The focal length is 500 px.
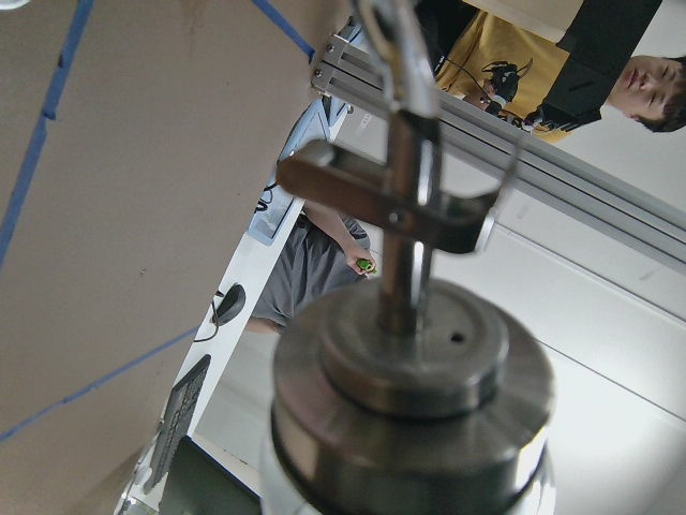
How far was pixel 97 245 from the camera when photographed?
1.257 feet

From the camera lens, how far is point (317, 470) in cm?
14.2

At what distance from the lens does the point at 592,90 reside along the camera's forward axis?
112.3 cm

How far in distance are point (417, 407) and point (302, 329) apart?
0.05 metres

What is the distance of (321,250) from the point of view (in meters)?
1.80

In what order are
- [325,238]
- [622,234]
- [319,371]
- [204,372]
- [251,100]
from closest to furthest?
[319,371], [251,100], [622,234], [204,372], [325,238]

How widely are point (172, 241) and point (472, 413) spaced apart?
417 mm

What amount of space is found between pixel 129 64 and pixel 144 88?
1.03 inches

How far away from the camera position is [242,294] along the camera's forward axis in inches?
45.14

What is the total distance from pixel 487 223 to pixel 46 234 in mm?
297

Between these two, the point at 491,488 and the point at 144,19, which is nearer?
the point at 491,488

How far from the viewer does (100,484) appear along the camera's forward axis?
26.18 inches

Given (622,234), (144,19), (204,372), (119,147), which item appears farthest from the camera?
(204,372)

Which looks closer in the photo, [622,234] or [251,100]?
[251,100]

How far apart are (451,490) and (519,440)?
2.4 centimetres

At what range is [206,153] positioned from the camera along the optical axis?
1.552 feet

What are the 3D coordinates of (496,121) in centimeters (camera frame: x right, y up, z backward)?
(17.8, 15.7, -57.9)

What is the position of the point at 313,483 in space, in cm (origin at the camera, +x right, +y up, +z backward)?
(-0.9, -6.6, -14.4)

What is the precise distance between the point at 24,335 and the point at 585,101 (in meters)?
1.18

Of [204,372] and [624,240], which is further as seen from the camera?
[204,372]

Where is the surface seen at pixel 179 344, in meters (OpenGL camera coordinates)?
(-0.226, -0.122, -0.679)

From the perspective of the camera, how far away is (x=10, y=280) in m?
0.32

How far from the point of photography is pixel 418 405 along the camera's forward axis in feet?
0.46
